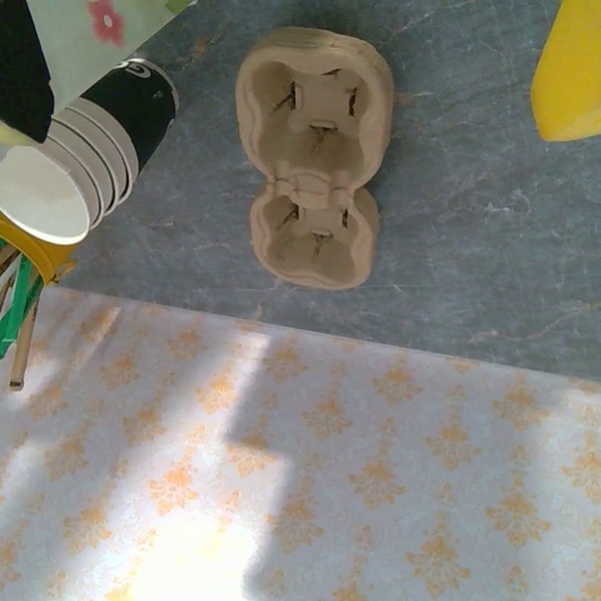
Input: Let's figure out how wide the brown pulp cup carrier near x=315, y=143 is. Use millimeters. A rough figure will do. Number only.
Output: 101
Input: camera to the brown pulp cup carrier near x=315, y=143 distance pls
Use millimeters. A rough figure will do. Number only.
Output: 378
